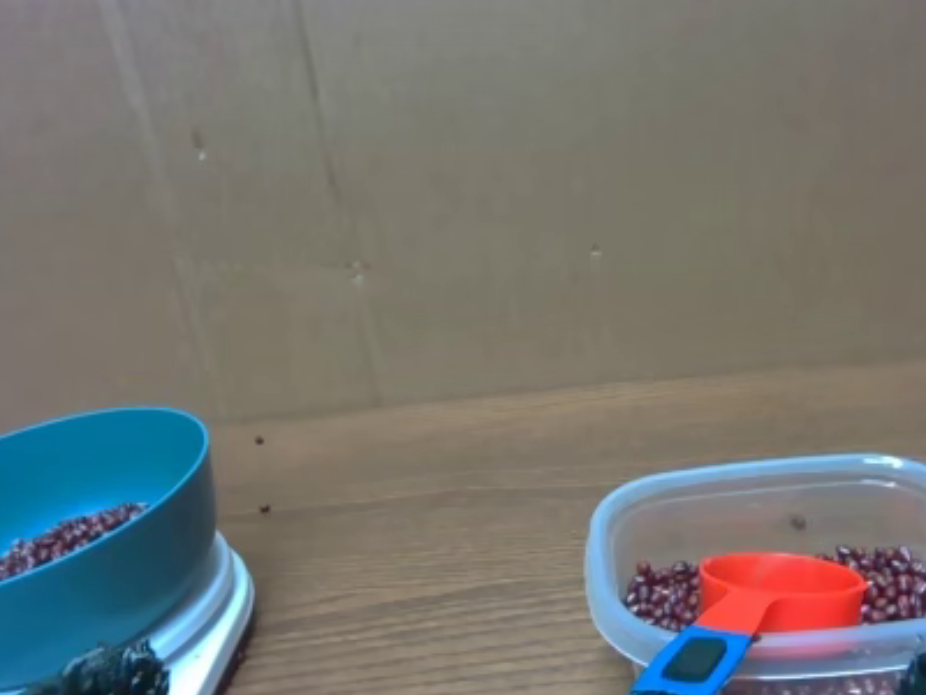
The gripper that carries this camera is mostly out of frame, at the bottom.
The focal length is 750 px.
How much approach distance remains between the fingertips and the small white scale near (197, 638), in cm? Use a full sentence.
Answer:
Counting only the direction the gripper points, the small white scale near (197, 638) is ahead of the jaw tips by 20.5 cm.
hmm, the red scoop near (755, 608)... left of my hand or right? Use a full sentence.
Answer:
To reach the red scoop near (755, 608), the hand has to go right.
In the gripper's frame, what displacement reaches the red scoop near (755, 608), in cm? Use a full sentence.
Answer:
It's 7.5 cm to the right, 9.7 cm down and 13.6 cm forward.
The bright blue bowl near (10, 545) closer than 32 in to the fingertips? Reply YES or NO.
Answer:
YES
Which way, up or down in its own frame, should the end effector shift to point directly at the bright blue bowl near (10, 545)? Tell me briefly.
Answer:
Shift down.
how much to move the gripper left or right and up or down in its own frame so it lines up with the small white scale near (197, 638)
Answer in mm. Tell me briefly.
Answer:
Go 161 mm to the left and 172 mm down.
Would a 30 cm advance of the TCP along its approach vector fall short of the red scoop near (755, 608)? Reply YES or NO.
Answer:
NO
